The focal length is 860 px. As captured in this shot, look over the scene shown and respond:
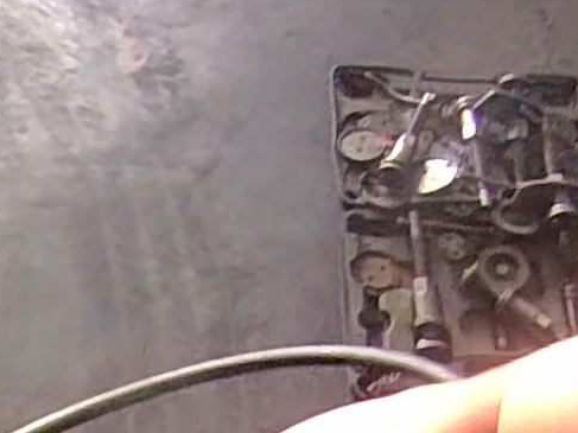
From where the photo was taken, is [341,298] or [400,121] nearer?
[341,298]

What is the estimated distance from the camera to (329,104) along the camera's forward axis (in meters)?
1.06

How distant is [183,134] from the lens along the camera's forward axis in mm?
1048

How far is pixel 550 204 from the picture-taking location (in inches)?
36.64

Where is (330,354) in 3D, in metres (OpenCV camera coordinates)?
(0.029, 0.097, 0.603)

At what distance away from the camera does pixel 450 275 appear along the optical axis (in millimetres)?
909

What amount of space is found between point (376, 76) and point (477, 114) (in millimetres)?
144

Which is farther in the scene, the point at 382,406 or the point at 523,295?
the point at 523,295

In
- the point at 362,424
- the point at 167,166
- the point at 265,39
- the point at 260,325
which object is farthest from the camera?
the point at 265,39

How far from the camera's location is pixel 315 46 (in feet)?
3.71

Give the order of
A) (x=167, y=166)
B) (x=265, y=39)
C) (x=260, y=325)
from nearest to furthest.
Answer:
(x=260, y=325)
(x=167, y=166)
(x=265, y=39)

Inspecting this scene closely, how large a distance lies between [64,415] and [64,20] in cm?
75.0

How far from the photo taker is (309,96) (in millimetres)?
1068

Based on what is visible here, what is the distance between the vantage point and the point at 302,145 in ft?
3.43

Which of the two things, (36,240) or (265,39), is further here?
(265,39)

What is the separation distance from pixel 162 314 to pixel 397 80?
43.1 cm

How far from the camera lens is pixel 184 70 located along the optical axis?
1.12m

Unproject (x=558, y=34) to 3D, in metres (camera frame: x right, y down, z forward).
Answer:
(0.368, -0.248, 1.180)

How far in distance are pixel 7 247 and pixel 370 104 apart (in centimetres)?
45.7

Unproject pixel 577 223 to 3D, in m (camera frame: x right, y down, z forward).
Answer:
(0.313, 0.008, 0.935)

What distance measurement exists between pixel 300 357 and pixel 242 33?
2.115 feet

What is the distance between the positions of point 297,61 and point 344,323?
0.38 m

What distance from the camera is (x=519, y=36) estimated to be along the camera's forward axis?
3.761 feet
